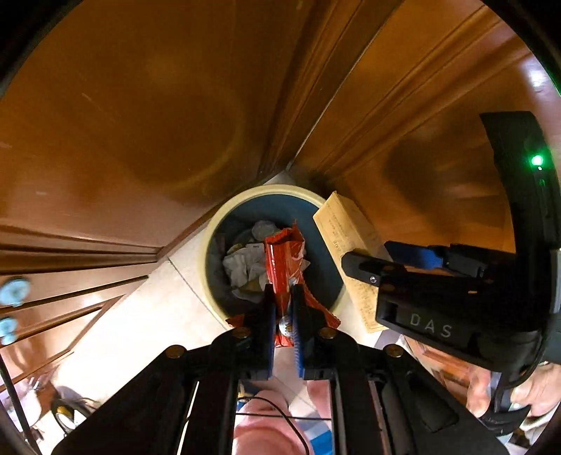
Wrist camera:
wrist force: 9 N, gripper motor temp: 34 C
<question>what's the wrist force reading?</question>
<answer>9 N</answer>
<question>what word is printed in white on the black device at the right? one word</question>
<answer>DAAS</answer>
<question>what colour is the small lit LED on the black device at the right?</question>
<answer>bright green</answer>
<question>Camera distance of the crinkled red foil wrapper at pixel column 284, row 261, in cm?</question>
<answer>about 11.6cm</answer>
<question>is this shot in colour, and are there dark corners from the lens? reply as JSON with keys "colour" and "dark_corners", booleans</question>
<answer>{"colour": true, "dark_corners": true}</answer>
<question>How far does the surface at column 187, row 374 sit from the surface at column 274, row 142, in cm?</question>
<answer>about 30.2cm</answer>
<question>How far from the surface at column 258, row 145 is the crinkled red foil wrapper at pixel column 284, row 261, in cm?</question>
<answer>about 20.4cm</answer>
